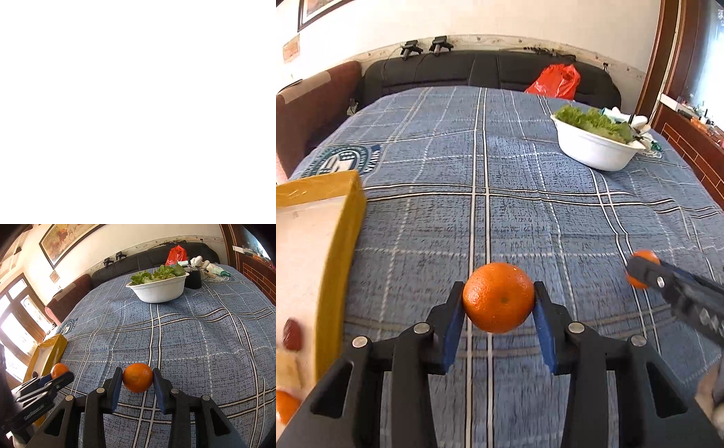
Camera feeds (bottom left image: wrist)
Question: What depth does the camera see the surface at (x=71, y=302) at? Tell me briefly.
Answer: Estimated at 1225 millimeters.

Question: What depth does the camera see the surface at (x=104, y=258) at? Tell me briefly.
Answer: Estimated at 1236 millimeters.

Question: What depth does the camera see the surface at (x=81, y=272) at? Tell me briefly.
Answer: Estimated at 1464 millimeters.

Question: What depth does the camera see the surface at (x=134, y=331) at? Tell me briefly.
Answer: Estimated at 206 millimeters.

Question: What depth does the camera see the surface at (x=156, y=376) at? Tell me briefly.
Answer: Estimated at 100 millimeters.

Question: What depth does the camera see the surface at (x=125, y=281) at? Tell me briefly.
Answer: Estimated at 459 millimeters.

